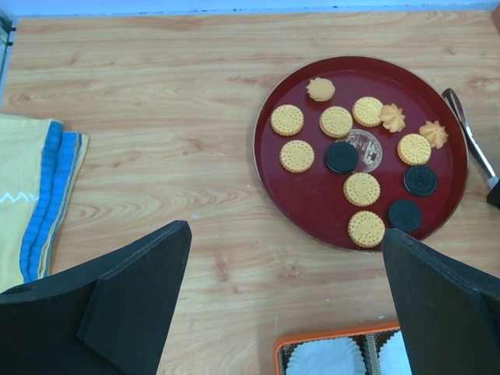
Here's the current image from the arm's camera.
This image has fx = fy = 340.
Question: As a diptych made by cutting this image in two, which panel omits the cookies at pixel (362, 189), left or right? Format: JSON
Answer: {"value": "left"}

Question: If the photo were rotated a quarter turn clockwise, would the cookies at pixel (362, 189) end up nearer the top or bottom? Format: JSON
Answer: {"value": "bottom"}

